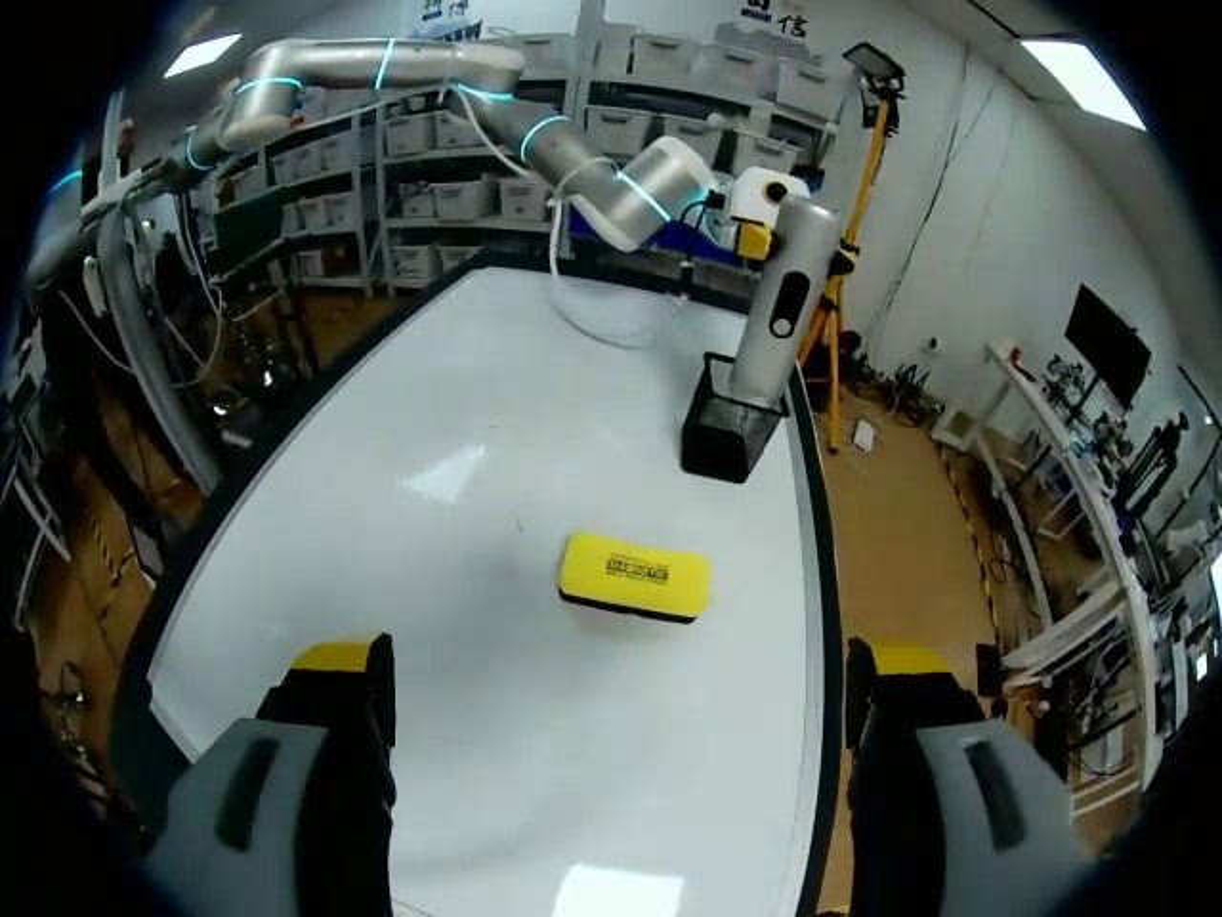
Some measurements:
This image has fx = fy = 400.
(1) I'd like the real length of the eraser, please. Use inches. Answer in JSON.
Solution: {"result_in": 4.3}
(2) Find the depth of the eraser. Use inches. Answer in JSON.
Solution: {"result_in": 11.2}
